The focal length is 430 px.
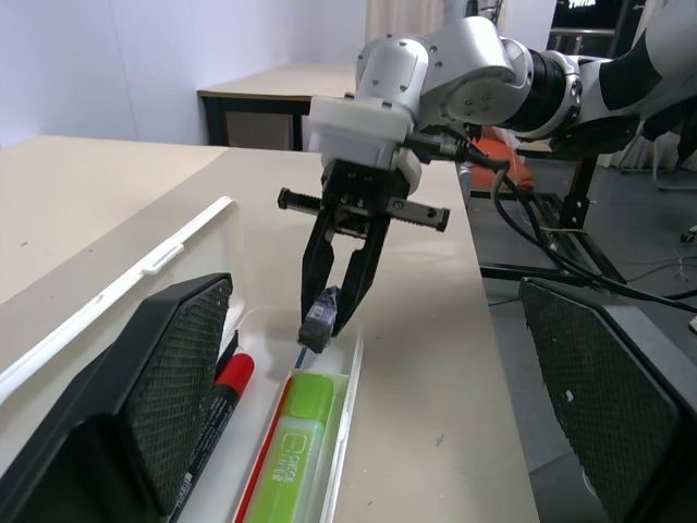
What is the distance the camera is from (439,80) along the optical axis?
0.859 ft

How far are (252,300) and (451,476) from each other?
0.648 feet

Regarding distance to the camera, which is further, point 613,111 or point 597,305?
point 613,111

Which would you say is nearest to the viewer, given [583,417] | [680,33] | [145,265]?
[583,417]

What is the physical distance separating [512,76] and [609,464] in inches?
10.25

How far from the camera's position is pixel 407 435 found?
0.767 feet

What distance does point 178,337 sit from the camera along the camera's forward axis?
0.07 metres

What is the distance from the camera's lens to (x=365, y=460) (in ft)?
0.72

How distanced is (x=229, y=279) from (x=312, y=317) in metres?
0.14

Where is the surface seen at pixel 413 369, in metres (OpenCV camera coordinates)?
(0.043, 0.069, 0.280)

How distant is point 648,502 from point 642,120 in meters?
0.33

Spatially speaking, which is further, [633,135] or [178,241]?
[633,135]

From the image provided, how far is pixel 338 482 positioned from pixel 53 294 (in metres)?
0.28

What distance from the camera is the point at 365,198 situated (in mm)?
254

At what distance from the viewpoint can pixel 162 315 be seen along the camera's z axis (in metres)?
0.07

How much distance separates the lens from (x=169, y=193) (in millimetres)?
545

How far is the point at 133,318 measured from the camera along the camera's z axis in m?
0.07

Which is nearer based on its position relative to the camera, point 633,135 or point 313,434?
point 313,434

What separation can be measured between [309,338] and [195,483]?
0.09m

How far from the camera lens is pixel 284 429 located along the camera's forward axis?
0.743ft

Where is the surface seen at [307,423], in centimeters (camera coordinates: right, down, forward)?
(-2.1, 8.6, 23.0)

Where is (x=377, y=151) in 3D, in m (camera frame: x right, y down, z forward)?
(0.015, -0.056, 0.212)

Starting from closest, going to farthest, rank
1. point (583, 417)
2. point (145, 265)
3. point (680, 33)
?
point (583, 417), point (145, 265), point (680, 33)
